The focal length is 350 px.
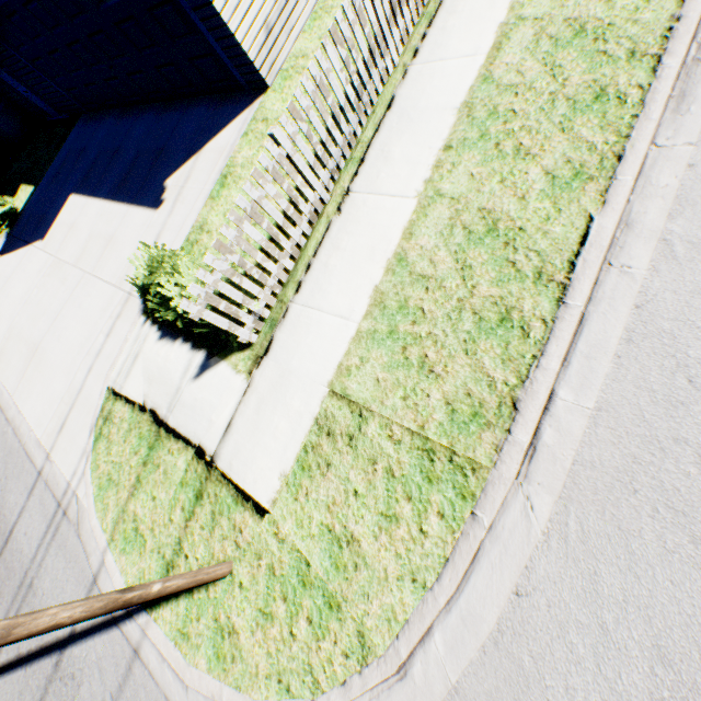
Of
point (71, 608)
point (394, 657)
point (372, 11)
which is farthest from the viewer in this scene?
point (372, 11)

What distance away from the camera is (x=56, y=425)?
21.9 feet

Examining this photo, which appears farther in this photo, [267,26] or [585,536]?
[267,26]

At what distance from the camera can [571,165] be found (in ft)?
11.9

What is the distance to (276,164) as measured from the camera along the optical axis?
14.3ft

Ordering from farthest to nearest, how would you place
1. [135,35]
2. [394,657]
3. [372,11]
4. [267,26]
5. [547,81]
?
[135,35] > [267,26] > [372,11] > [547,81] > [394,657]

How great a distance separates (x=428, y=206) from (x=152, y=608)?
5.95m

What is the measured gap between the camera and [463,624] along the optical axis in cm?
290

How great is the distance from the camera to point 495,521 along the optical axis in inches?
120

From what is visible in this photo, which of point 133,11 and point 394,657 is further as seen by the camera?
point 133,11

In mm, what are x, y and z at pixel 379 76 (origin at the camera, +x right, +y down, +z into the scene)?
(439, -4153, 5305)

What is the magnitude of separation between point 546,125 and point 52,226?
1274cm

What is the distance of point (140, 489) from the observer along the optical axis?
5016 millimetres

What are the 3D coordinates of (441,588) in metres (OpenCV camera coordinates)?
(0.78, 2.03, 2.98)

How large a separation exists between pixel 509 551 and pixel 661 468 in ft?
4.35

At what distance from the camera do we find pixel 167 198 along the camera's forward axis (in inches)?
300

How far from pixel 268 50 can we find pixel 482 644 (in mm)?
9496

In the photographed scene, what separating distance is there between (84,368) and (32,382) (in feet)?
6.64

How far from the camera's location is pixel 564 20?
4.25m

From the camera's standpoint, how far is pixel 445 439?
3.35m

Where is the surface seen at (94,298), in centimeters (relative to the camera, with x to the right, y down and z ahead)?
(-558, -114, 765)

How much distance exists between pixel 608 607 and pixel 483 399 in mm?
1724
